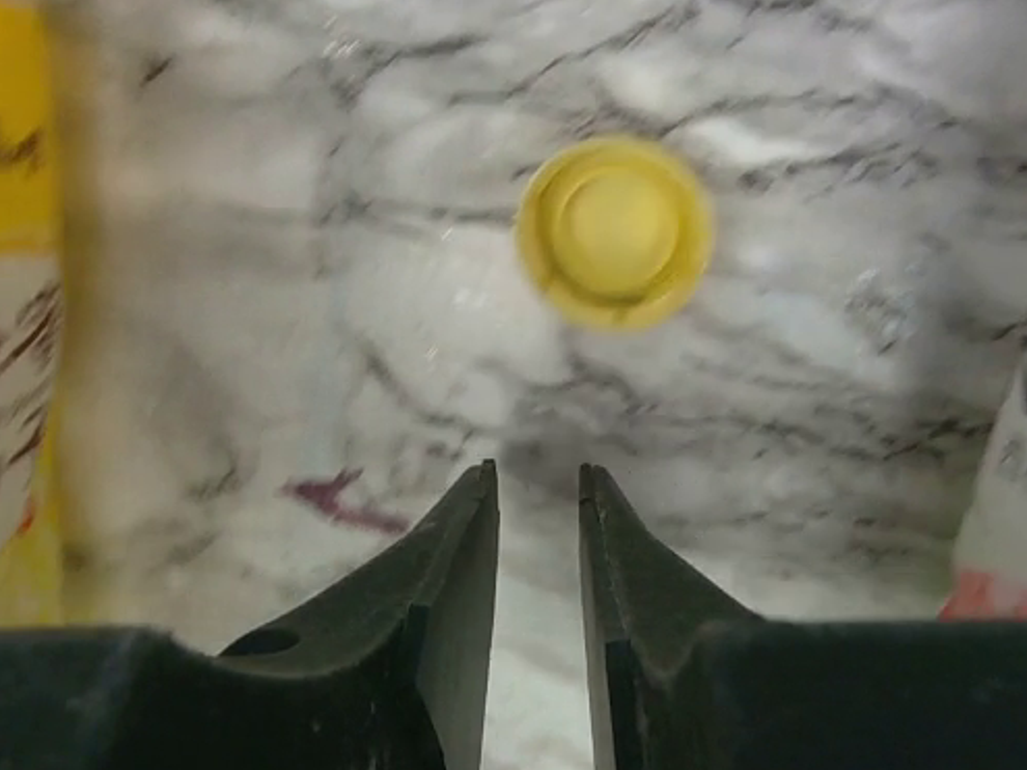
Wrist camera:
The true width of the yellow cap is 3.2 cm.
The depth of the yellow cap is 13.4 cm.
